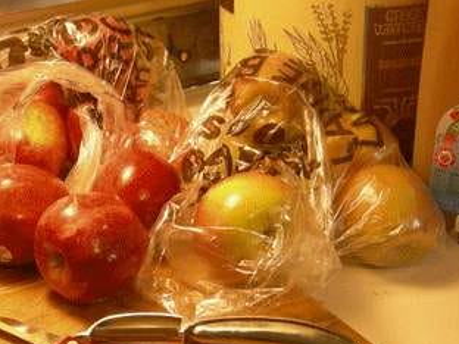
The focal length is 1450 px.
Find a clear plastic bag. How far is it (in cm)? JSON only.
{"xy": [246, 196], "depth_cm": 106.4}
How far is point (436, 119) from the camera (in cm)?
111.6
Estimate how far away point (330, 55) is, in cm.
117.3
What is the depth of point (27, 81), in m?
1.200
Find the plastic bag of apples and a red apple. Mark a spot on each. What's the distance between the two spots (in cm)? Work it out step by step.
Plastic bag of apples: at (41, 177), depth ≈ 111.5 cm
Red apple: at (89, 246), depth ≈ 103.5 cm
Difference in the image plane ≈ 6.4 cm
Depth difference = 111.5 − 103.5 = 8.0 cm
Total distance = √(difference in the image plane² + depth difference²) = √(6.4² + 8.0²) = 10.2 cm
